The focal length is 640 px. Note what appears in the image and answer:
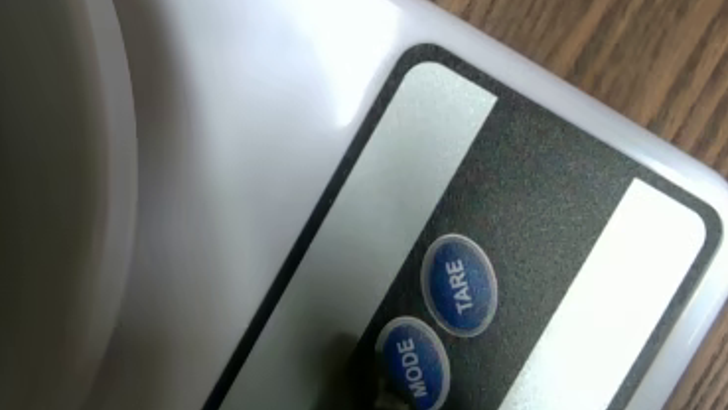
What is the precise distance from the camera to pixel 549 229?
96 millimetres

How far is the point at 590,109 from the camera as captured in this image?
0.09 metres

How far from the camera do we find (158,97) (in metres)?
0.10

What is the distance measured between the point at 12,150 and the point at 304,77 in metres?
0.04

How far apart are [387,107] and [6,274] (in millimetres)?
60

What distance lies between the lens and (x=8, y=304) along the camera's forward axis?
94 mm

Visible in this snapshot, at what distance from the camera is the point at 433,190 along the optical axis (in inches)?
3.73

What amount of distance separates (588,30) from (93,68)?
0.08 m

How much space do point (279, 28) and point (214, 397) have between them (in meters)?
0.06

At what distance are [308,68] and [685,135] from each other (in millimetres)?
67

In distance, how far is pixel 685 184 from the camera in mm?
95

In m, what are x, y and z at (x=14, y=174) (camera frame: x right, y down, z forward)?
(-0.050, -0.004, 0.092)

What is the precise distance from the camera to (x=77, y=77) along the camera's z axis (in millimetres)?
91

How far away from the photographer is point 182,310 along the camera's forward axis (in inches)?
3.82

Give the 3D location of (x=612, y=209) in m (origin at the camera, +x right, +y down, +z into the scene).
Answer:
(0.037, 0.001, 0.095)

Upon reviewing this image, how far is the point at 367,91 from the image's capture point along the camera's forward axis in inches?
3.68

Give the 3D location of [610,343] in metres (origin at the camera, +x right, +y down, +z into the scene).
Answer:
(0.038, 0.021, 0.098)

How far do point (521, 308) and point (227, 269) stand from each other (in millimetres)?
44
